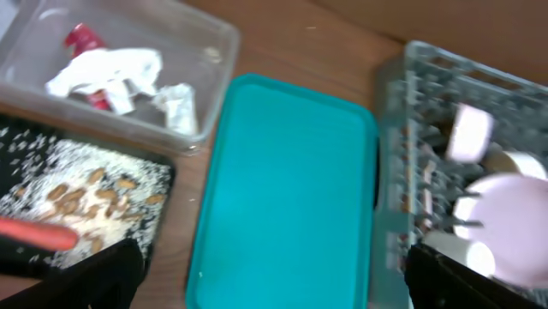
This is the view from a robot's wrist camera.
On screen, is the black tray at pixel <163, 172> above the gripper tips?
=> Yes.
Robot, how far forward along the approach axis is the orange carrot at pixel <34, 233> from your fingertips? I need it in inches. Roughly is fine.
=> The orange carrot at pixel <34, 233> is 8 inches ahead.
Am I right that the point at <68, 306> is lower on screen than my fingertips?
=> Yes.
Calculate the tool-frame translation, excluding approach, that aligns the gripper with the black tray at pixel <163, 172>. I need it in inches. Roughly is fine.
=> The alignment correction needed for the black tray at pixel <163, 172> in the end effector's frame is 7 inches to the left and 6 inches down.
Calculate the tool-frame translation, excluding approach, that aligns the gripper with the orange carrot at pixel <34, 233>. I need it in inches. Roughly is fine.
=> The sideways and vertical offset from the gripper's axis to the orange carrot at pixel <34, 233> is 12 inches to the left and 7 inches down.
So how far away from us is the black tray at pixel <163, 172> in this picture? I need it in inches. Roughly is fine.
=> The black tray at pixel <163, 172> sits about 17 inches away.
